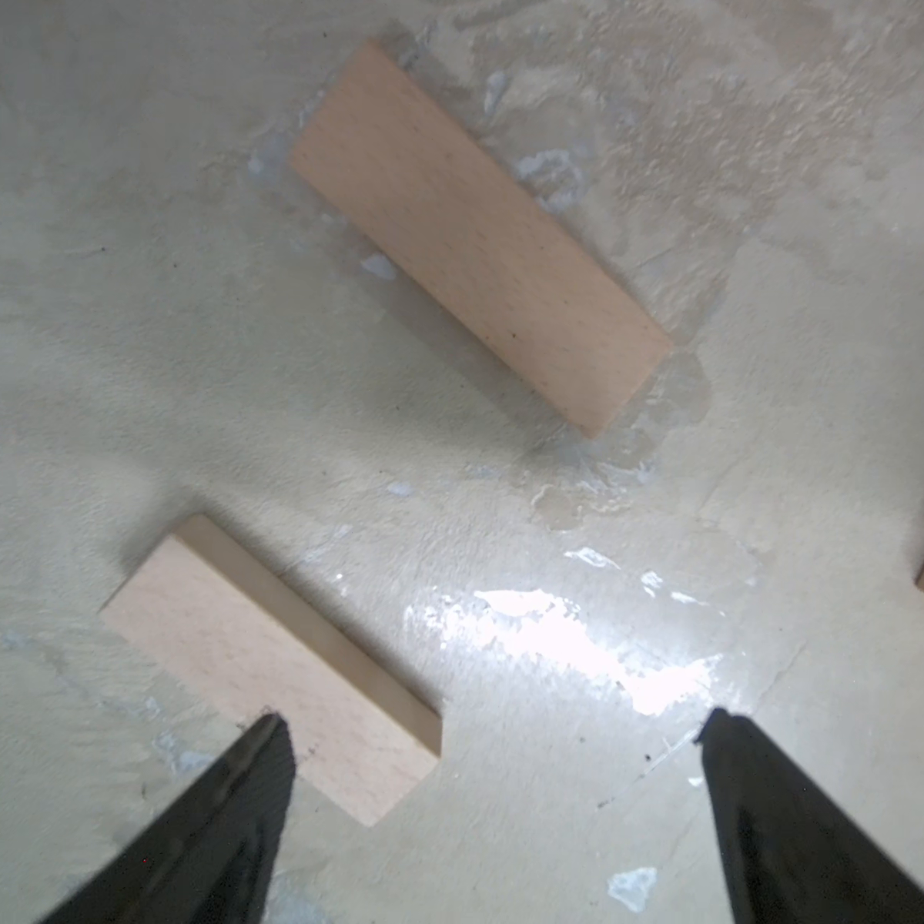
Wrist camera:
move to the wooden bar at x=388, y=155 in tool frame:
left: 1.1 in / up: 3.6 in / forward: 2.4 in
